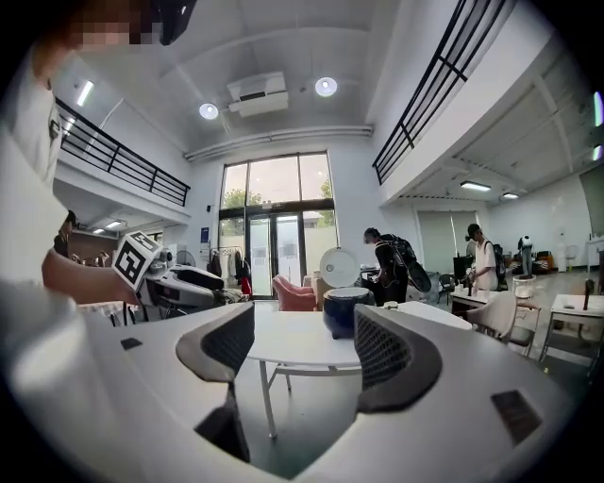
The cooker at 345,310 sits 0.59 metres from the camera.
Along the camera's viewing axis, pixel 196,224 is 3.82 metres out.
The camera sees pixel 343,224 at a depth of 3.52 metres.
As far as I can tell, pixel 247,273 is 3.44 metres from the camera.
In this image, the depth of pixel 311,130 is roughly 3.60 metres.
The distance from pixel 201,122 to the cooker at 345,310 is 6.23 metres.
Looking through the camera, pixel 201,122 is about 3.46 metres away.
